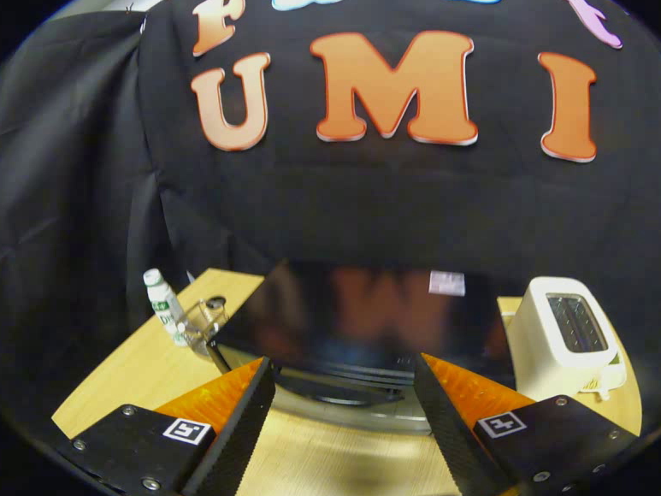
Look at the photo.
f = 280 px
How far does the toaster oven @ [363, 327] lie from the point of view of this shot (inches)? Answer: 11.0 inches.
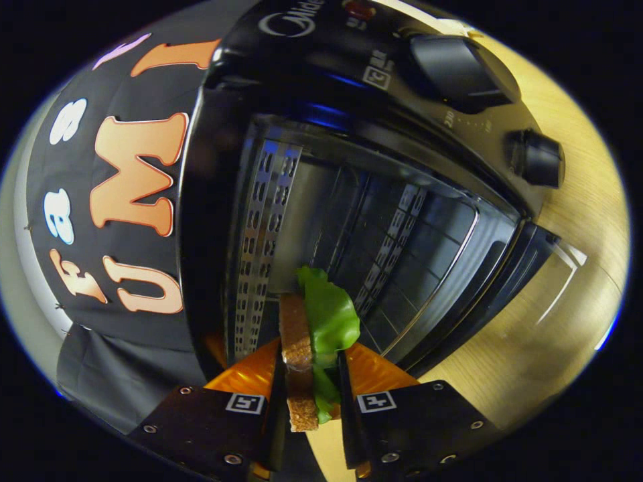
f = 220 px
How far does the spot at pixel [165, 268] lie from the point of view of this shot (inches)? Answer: 21.1 inches.
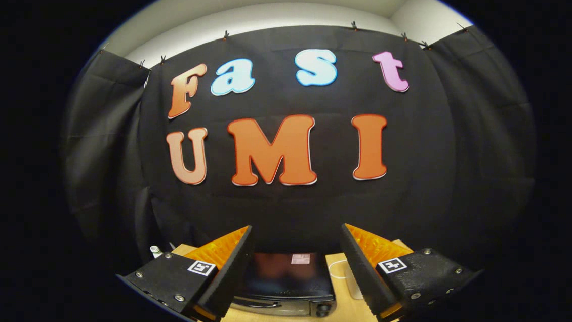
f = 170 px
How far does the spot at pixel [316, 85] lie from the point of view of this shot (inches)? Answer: 23.4 inches.
